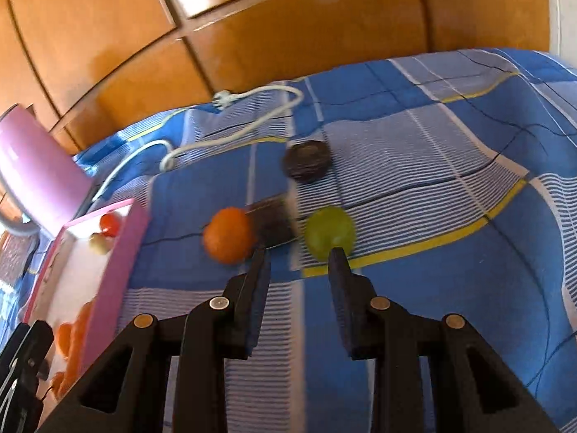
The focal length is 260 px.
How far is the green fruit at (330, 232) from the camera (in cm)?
15.0
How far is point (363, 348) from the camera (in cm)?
6.3
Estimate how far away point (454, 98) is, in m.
0.23
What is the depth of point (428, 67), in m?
0.30
